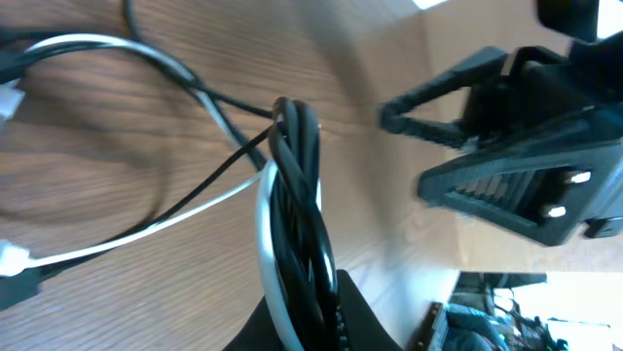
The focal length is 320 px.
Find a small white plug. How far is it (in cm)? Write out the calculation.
Position in the image: (14, 253)
Endpoints: (15, 245), (15, 274)
Size in the image = 274 − 245 = 29 px
True size ≈ 1.4 cm
Distance from the camera = focal length × true size ÷ size in the image = 320 × 1.4 ÷ 29 = 15.4 cm
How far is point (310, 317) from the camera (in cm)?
6.7
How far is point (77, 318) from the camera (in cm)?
16.8
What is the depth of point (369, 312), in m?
0.069
